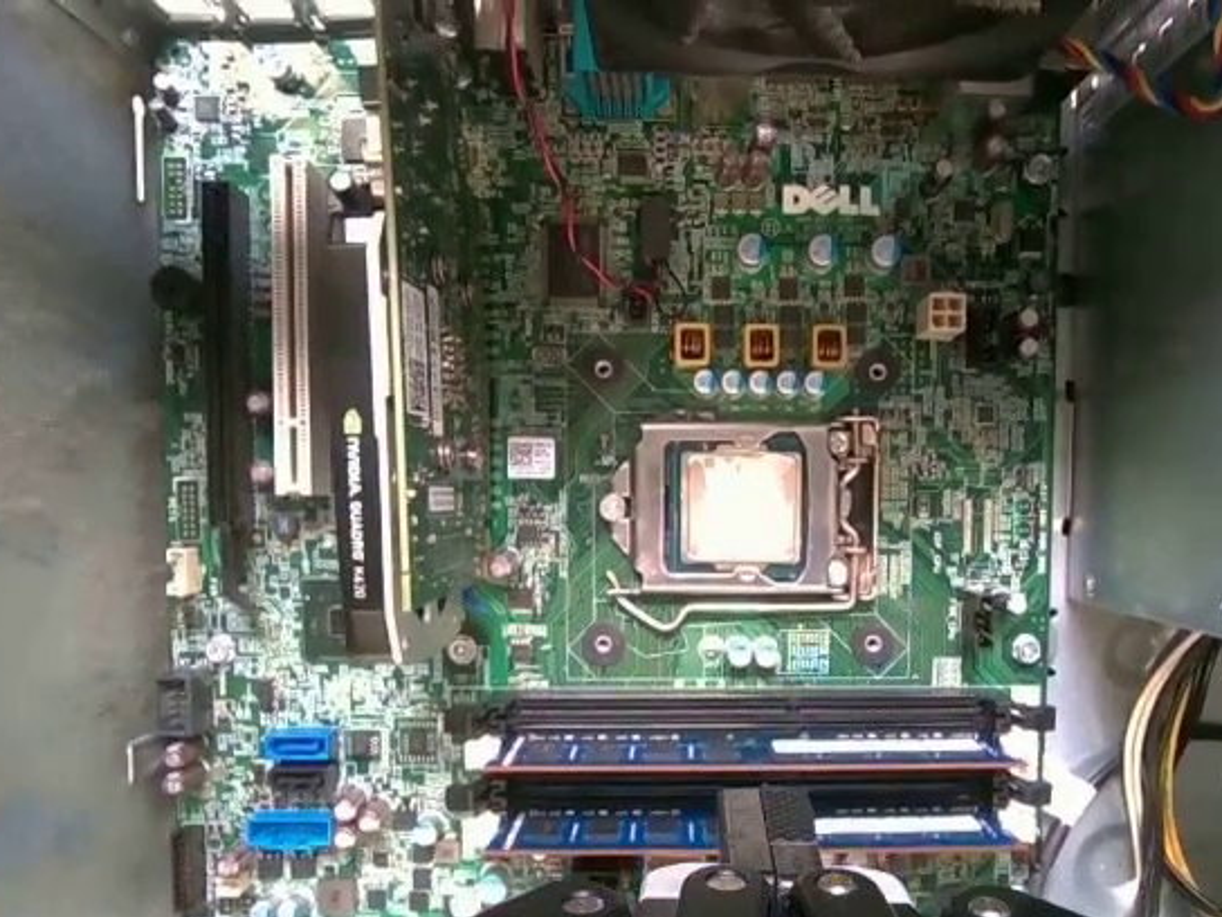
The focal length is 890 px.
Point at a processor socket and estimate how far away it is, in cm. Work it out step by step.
Position in the image: (728, 511)
Endpoints: (600, 512), (877, 512)
Span in pixels = 877 - 600 = 277 px
Actual span ≈ 7.6 cm
Depth = focal length × actual span / span in pixels = 890 × 7.6 / 277 = 24.4 cm
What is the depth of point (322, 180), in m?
0.230
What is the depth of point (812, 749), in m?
0.233
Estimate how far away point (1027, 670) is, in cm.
25.0
